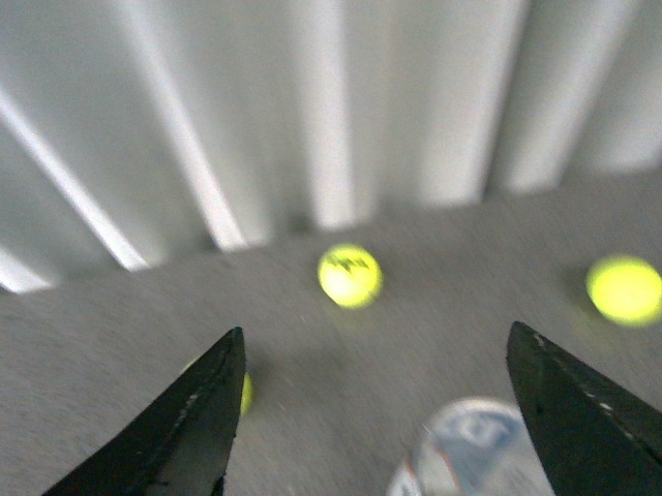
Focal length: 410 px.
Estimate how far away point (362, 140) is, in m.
0.464
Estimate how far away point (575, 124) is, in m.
0.495
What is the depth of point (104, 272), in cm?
57.8
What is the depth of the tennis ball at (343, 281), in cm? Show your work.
True span ~ 7.0 cm
Edge pixels: (329, 296), (370, 255)
Apparent span = sqrt((370 - 329)**2 + (296 - 255)**2) = 58 px
Depth = focal length * true span / apparent span = 410 * 7.0 / 58 = 49.5 cm
